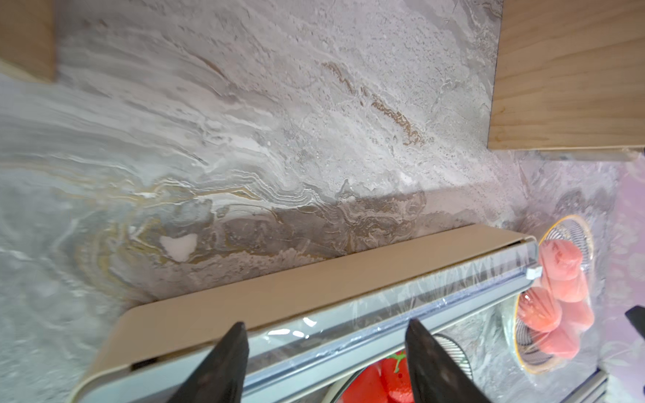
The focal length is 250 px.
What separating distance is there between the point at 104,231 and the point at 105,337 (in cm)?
6.3

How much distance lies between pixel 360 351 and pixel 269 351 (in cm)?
6.1

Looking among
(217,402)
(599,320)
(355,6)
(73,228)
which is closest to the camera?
(217,402)

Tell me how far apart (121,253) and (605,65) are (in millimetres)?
387

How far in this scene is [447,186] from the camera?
26.8cm

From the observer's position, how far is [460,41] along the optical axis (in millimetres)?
248

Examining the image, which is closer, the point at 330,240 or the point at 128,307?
the point at 128,307

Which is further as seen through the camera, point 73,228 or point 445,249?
point 445,249

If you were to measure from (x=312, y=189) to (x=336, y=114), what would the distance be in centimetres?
6.1

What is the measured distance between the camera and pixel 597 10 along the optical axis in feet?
0.648

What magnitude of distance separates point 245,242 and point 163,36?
13.4 cm

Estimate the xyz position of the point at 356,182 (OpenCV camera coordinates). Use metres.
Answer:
(0.031, -0.016, 0.219)

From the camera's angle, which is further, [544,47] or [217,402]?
[544,47]

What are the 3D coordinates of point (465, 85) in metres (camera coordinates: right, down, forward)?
(0.156, -0.118, 0.259)

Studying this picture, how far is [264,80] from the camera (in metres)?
0.176

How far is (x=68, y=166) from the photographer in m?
0.141

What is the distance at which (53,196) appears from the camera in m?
0.140

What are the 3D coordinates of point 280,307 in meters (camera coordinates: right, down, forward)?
(-0.025, 0.060, 0.153)

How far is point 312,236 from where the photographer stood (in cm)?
20.9

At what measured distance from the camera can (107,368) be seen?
0.113m

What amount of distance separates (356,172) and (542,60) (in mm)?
216

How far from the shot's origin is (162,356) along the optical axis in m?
0.121

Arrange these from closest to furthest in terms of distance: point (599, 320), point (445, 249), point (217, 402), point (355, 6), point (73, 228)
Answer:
point (217, 402)
point (73, 228)
point (355, 6)
point (445, 249)
point (599, 320)
